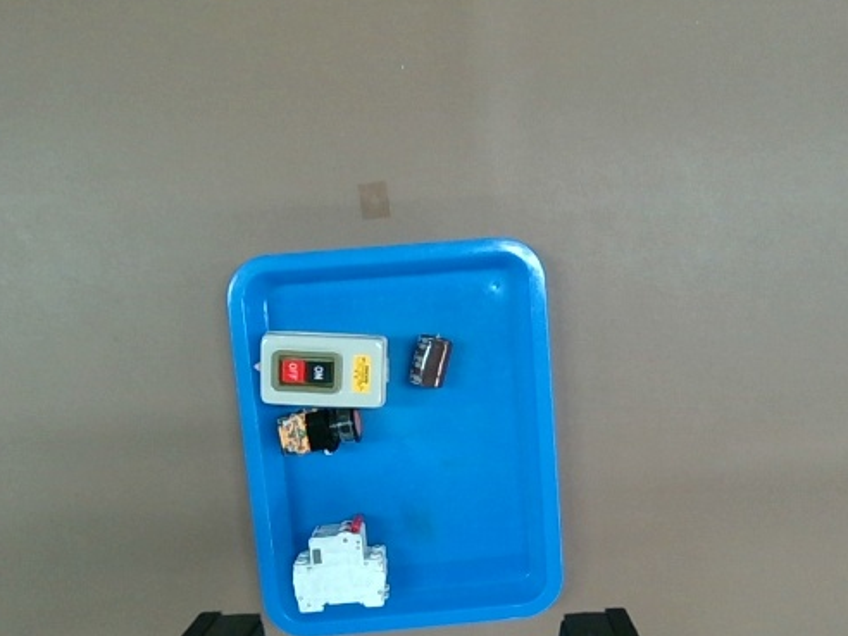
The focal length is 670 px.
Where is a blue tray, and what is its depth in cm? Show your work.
Pixel: (447, 474)
Edges: (382, 248), (414, 626)
Apparent span = √((414 - 382)² + (626 - 248)²) = 379 px
Actual span ≈ 33.0 cm
Distance = focal length · actual span / apparent span = 670 · 33.0 / 379 = 58.3 cm
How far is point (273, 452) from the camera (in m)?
0.580
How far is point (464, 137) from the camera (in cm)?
56.5
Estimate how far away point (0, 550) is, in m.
0.597
